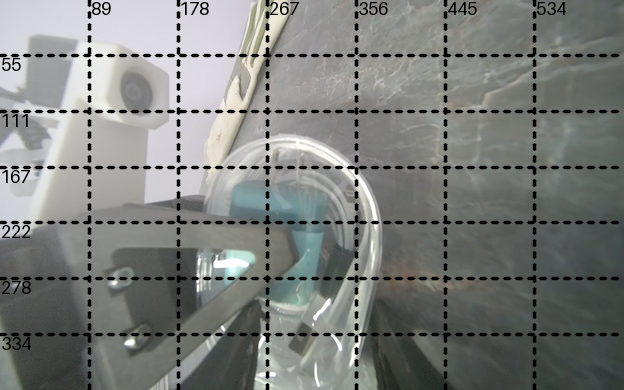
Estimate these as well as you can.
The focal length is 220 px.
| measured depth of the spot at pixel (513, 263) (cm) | 6.8 |
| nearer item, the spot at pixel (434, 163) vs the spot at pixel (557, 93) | spot at pixel (557, 93) |
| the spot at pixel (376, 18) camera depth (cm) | 13.6 |
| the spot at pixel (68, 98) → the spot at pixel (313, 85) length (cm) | 14.2 |
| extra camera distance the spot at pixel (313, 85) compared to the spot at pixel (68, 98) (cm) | 10.2 |
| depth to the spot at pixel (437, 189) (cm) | 8.9 |
